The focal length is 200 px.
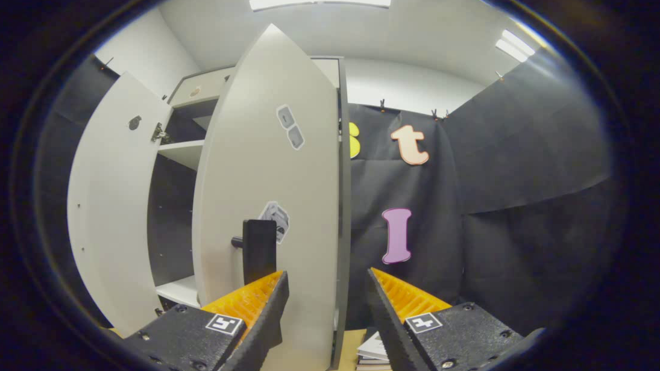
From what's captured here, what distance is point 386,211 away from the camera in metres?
0.878

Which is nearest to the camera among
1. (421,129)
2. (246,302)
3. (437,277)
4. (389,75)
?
(246,302)

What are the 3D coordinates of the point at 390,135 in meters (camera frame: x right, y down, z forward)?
(0.347, -0.327, 1.025)

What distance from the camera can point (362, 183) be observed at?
904mm

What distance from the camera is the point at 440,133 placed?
1043mm

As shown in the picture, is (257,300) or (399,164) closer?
(257,300)

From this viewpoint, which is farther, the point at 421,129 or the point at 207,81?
the point at 421,129

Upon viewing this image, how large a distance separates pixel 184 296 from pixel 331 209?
0.477 metres

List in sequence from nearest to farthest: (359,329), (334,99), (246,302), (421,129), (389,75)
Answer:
(246,302) → (334,99) → (359,329) → (421,129) → (389,75)

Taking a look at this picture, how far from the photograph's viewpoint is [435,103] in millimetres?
1314

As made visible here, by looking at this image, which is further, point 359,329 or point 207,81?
point 359,329

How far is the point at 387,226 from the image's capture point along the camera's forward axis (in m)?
0.859

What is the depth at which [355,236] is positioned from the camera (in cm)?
83.2

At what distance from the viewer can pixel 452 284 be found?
788mm

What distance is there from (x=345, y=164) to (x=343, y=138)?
0.203 ft

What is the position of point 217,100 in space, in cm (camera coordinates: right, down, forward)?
(-31.1, -27.6, 42.3)

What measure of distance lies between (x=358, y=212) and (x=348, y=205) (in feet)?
1.723

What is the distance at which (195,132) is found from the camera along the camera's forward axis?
0.533 m

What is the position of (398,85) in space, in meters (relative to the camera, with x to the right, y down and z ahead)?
(0.605, -1.007, 1.404)

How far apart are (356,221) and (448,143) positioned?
79.7cm

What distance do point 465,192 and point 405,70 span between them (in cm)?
150.7

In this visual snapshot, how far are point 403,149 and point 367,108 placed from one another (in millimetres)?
373

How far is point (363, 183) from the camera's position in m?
0.904
